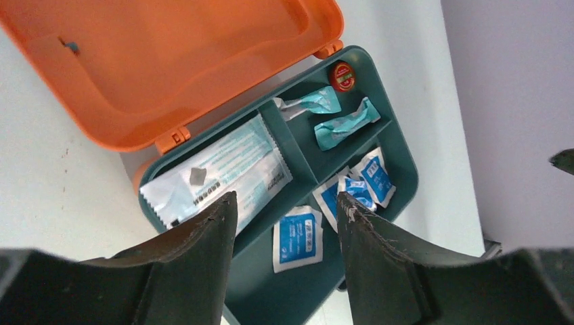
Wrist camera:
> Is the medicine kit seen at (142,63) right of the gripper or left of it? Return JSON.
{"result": "left"}
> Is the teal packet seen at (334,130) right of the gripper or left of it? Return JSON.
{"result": "right"}
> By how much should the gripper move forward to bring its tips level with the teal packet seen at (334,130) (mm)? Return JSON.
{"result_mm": 100}
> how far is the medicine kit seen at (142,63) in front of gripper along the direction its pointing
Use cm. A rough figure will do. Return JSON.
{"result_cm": 10}
